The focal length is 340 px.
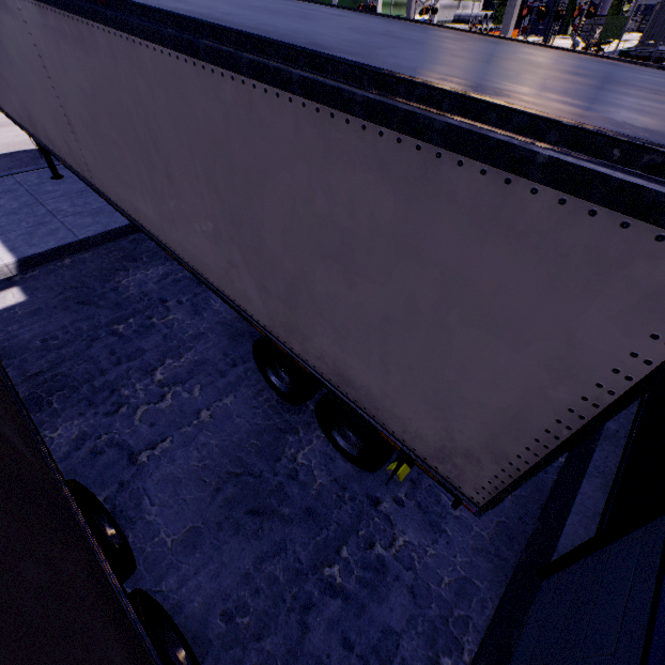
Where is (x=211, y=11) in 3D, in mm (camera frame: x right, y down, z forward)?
(-1044, -2770, 2969)

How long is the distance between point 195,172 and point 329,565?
4.30 m

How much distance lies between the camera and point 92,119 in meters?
4.63

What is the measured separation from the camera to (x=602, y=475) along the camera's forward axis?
3130 mm

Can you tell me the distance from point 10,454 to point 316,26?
3929 mm

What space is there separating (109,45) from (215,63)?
6.07 ft

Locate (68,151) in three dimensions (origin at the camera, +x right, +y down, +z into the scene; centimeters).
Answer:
(-475, -327, 622)

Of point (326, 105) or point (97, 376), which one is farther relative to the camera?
point (97, 376)

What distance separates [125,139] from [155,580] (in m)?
4.98

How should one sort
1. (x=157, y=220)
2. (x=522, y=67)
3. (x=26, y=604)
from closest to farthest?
(x=26, y=604) < (x=522, y=67) < (x=157, y=220)

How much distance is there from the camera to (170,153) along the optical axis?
359cm

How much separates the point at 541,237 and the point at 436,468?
2254 mm

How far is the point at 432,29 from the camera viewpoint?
3453mm

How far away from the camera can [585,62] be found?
2669mm

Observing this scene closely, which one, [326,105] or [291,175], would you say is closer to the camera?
[326,105]

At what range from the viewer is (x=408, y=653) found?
10.5ft

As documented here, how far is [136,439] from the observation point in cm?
448

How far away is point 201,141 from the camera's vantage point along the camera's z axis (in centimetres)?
308

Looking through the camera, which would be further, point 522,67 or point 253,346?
point 253,346

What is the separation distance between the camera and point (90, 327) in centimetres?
580

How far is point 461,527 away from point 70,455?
484 centimetres

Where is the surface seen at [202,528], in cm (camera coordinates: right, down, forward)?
(-144, 219, 381)

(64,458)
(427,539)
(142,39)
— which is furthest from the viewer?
(64,458)
